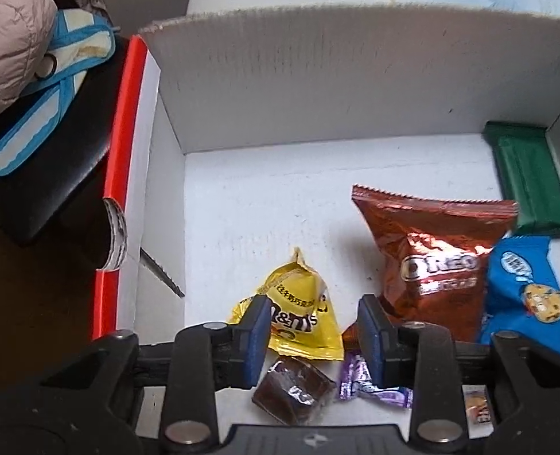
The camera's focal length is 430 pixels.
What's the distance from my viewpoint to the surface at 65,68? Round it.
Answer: Estimated at 28 in.
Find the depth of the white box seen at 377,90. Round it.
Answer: Its depth is about 9 in.
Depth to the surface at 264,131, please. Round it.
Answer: Approximately 11 in.
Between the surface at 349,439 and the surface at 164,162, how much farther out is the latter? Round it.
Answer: Roughly 7 in farther from the camera.
